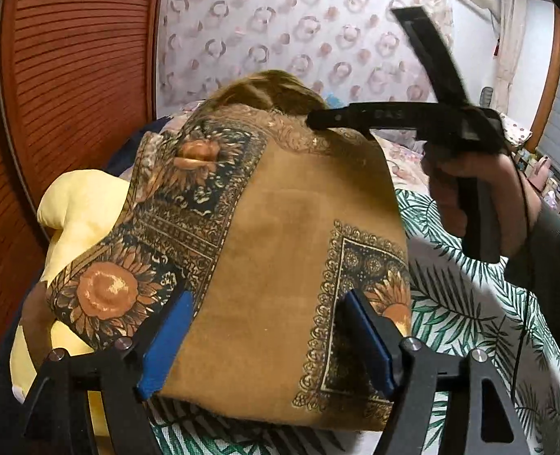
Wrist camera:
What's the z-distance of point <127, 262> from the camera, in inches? 4.2 in
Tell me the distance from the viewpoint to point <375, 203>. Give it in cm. 15.7 cm
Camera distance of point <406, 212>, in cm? 27.3 cm
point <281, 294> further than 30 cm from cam No
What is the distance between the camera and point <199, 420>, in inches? 3.8 in
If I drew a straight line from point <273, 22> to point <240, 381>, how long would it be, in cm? 194.3 cm
